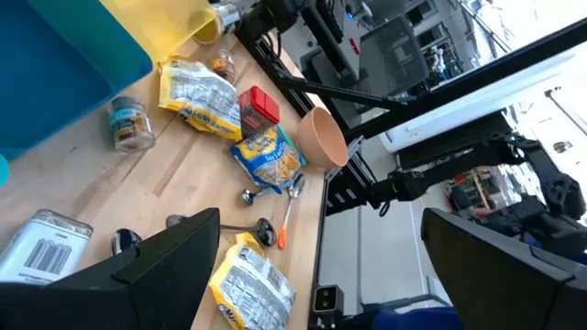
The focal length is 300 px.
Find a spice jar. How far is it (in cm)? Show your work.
Location: (260, 108)
Opposite edges: (257, 86), (261, 132)
Size in pixels = √((261 - 257)² + (132 - 86)²) = 46 px
True size ≈ 7.6 cm
Depth = focal length × true size / size in pixels = 300 × 7.6 / 46 = 49.6 cm
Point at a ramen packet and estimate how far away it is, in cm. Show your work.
Location: (196, 94)
Opposite edges: (188, 122), (217, 74)
Size in pixels = √((217 - 188)² + (122 - 74)²) = 56 px
True size ≈ 8.4 cm
Depth = focal length × true size / size in pixels = 300 × 8.4 / 56 = 45.0 cm
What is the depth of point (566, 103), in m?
3.541
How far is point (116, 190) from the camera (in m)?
0.318
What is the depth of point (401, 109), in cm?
72.0
